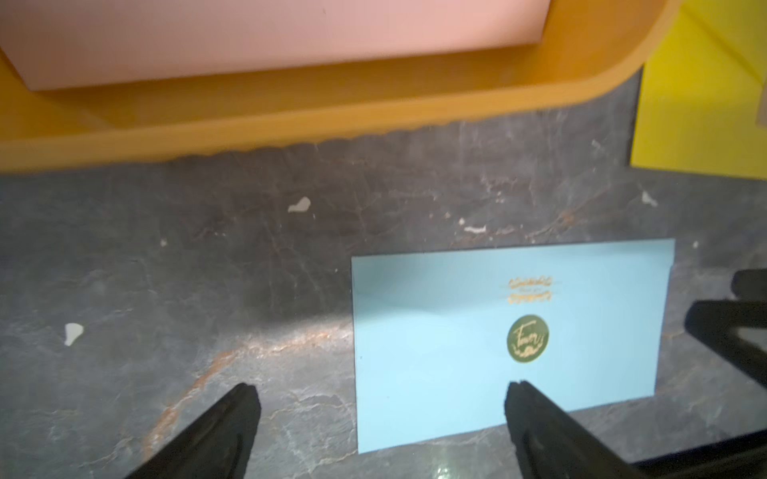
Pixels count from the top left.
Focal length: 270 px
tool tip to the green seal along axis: 2.5 inches
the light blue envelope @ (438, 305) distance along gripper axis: 2.4 inches
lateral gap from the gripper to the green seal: 3.7 inches to the right
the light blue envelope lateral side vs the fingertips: right
